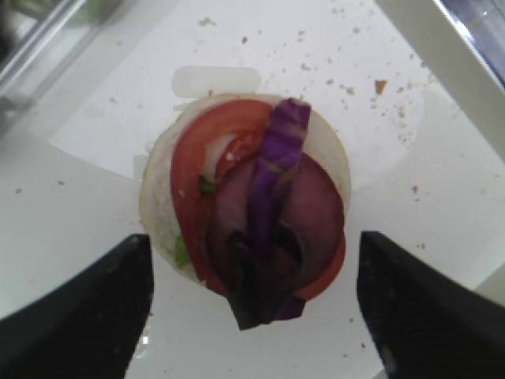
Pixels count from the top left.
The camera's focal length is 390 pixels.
Input: I'm the arm. In my wrist camera, how far is the tomato slice seen at x=245, y=146 above or below where I'm pointing?
Output: 2.2 centimeters up
Input: What forward distance along the gripper's axis separates the fingertips from the purple cabbage seen at x=269, y=254?
Output: ~2.2 centimeters
Input: Give the along-axis distance from the fingertip plane to the tomato slice seen at x=245, y=146.
Output: ~5.0 centimeters
Input: How far do I shift left or right to line up with the purple cabbage seen at x=269, y=254?
Output: 0.5 centimeters to the right
Input: side-to-side offset of the tomato slice seen at x=245, y=146 from fingertips
Output: 0.4 centimeters to the left
